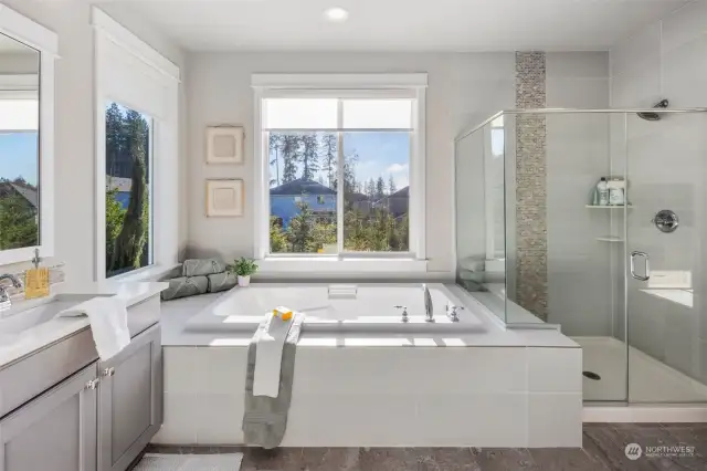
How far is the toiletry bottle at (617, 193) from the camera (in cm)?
321.9
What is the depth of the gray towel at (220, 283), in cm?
350.6
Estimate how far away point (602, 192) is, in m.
3.340
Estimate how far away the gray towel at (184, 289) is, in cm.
334.9
